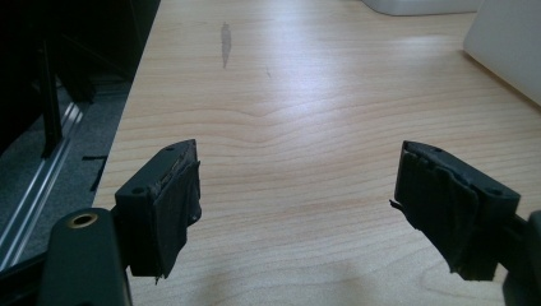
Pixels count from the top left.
How far is the spot at (282, 72) from me, looking through this camera?
[1] 22.1 centimeters
[2] 13.4 centimeters
1
How far is the spot at (354, 117) from me, looking through this camera?
[1] 31.2 centimeters
[2] 18.4 centimeters
2
How far is the spot at (319, 50) from me, looking through this camera?
[1] 24.9 centimeters
[2] 17.1 centimeters
1
How far is the spot at (365, 236) from me, looking through this camera?
[1] 4.2 centimeters
[2] 12.6 centimeters
[3] 2.4 centimeters
[4] 7.2 centimeters
2
How far is the spot at (277, 13) from me, looking through this camera?
[1] 30.7 centimeters
[2] 19.3 centimeters
1
How far is the spot at (295, 226) from me, looking through this camera?
[1] 12.8 centimeters
[2] 25.8 centimeters
1
Can you tell how far the spot at (204, 176) is from the camera?
[1] 14.7 centimeters
[2] 9.9 centimeters
1
Could you tell me how far apart the spot at (365, 236) and the spot at (282, 72) really are?
[1] 14.5 centimeters
[2] 23.2 centimeters
[3] 37.2 centimeters
1
